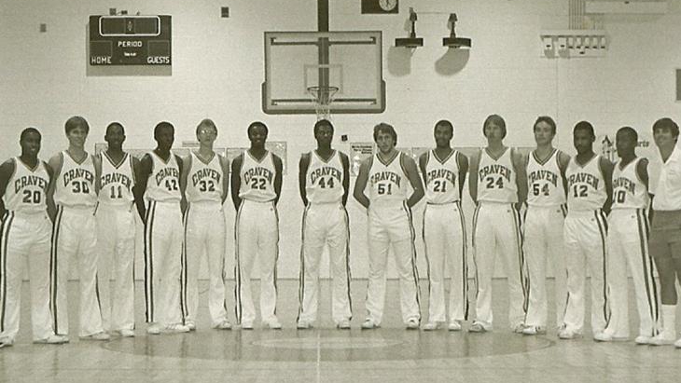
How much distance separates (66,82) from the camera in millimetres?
19406

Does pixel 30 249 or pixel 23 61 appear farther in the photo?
pixel 23 61

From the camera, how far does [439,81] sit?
1963cm

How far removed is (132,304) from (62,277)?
805 millimetres

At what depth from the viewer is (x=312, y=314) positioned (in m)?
10.5

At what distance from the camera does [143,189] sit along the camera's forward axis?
1037 centimetres

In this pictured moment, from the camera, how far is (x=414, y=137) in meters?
19.6

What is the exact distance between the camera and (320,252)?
1060 centimetres

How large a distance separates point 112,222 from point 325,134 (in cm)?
212

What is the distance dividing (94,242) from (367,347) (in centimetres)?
257

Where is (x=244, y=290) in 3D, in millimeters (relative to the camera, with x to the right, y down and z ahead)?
(-907, 938, 10535)

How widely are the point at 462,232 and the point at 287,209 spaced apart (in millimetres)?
9491

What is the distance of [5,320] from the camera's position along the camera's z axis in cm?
938

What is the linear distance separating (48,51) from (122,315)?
1056 cm

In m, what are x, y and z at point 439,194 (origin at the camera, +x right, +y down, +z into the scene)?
(0.93, 0.03, 10.35)

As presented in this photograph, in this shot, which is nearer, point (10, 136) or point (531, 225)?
point (531, 225)

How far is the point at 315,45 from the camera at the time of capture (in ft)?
54.7

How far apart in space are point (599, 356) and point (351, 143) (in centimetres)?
1141

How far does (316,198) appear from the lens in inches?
415

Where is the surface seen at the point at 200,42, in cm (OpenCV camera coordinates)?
(-246, -261, 1947)

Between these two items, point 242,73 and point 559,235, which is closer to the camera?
point 559,235
